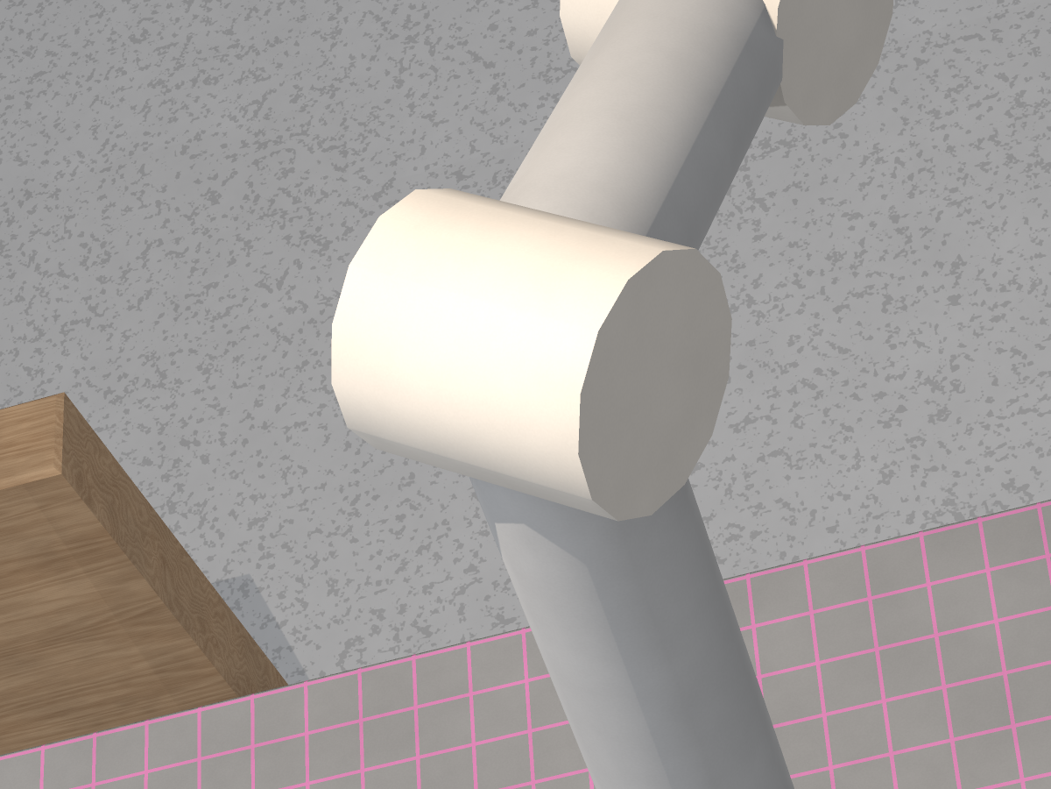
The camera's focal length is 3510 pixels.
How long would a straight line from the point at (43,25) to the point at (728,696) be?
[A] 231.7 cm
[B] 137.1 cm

[A]

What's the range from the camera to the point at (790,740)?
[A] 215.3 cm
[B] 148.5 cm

[B]

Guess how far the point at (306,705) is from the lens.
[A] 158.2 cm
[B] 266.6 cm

[A]

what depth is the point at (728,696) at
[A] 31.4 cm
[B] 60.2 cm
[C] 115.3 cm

[C]

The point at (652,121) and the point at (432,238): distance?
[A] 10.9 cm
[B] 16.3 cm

[A]

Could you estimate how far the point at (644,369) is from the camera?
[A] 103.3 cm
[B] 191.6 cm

[A]

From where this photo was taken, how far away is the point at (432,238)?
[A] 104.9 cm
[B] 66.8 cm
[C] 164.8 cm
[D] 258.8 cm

[A]

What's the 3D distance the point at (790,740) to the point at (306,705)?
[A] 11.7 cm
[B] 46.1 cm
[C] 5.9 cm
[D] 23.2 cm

[D]

